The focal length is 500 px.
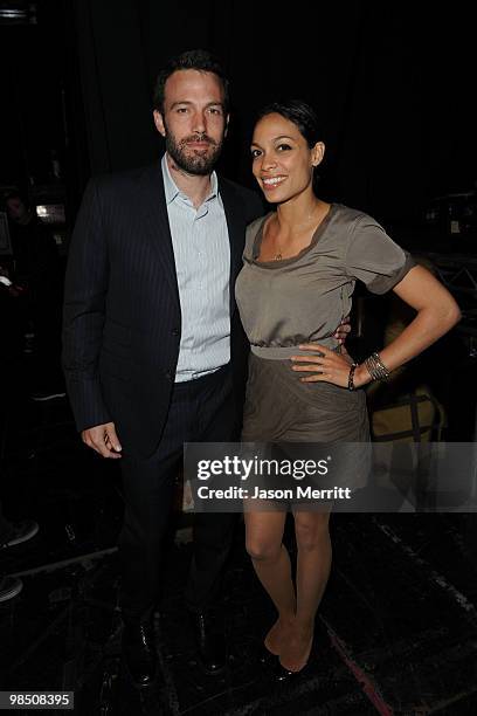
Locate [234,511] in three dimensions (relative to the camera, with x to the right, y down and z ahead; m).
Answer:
(-0.02, 0.62, 2.01)

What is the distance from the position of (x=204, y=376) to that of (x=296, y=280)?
0.51 m

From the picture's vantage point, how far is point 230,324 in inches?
70.4

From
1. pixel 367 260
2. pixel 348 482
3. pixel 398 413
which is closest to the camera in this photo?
pixel 367 260

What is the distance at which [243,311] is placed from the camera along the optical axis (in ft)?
5.59

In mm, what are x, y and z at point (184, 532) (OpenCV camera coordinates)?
(-298, 958, 2738)

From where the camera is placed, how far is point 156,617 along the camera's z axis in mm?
2217

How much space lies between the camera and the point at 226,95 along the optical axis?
1725mm

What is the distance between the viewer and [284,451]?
1.78 m

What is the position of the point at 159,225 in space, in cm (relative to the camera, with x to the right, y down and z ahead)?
(-26, -43, 162)

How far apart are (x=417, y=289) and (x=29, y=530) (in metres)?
2.39

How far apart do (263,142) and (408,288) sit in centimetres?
65

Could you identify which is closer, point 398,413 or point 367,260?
point 367,260

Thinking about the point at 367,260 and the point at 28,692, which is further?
the point at 28,692

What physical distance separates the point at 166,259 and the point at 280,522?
39.9 inches

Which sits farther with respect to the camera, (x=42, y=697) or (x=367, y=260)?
(x=42, y=697)

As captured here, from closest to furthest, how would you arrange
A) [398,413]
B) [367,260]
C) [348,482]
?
[367,260]
[348,482]
[398,413]

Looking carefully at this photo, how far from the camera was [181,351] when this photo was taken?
1.74 metres

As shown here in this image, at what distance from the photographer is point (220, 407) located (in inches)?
74.3

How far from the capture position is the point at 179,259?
1660 mm

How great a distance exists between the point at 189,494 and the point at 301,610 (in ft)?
3.22

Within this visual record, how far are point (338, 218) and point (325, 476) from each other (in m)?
0.87

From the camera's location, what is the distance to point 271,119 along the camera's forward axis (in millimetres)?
1572
